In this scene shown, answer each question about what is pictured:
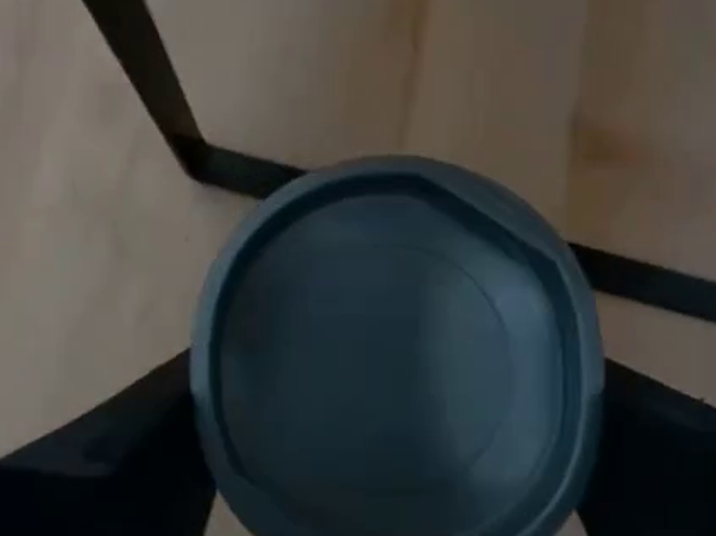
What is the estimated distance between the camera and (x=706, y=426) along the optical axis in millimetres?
69

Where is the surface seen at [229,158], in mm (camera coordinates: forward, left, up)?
(150, 35, 30)

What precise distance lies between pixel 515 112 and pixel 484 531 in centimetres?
12.1

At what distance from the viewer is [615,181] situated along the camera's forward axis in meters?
0.164

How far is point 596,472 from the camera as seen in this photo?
0.085m

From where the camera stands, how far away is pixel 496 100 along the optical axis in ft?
0.539

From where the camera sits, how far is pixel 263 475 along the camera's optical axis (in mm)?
88

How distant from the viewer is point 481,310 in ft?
0.311

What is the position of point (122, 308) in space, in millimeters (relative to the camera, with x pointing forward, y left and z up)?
(144, 63, -11)

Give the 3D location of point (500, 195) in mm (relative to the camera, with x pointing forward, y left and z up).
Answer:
(91, -23, 12)

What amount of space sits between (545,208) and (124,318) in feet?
0.400

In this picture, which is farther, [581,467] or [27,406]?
[27,406]

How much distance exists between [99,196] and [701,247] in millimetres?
173

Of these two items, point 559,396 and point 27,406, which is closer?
point 559,396

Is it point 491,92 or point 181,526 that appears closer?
point 181,526

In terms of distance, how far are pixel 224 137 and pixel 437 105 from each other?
0.205 feet

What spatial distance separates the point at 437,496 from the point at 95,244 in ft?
0.362

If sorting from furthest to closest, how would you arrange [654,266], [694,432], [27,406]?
[654,266] → [27,406] → [694,432]

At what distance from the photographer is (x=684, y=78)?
0.172 metres

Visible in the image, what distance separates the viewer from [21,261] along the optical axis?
0.143 meters

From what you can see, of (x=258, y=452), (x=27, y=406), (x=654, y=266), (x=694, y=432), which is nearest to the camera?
(x=694, y=432)

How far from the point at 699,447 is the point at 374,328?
0.049 metres

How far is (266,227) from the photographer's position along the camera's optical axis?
0.296 feet
